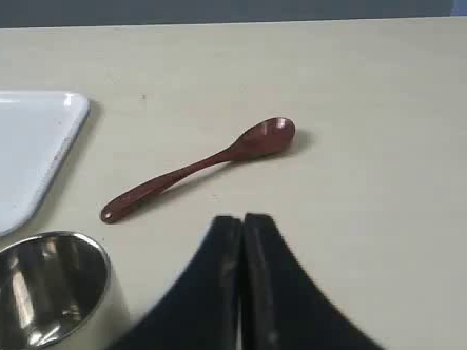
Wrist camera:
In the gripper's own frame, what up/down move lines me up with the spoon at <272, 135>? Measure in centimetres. Down: 10.1 centimetres
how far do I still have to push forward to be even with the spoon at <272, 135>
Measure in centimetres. 31.1 centimetres
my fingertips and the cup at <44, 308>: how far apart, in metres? 0.207 metres
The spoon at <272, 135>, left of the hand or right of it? Right
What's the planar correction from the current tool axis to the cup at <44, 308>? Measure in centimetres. Left: 10.6 centimetres / down: 12.4 centimetres
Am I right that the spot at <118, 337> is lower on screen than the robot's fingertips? Yes
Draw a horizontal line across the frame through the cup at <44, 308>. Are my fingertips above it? Yes
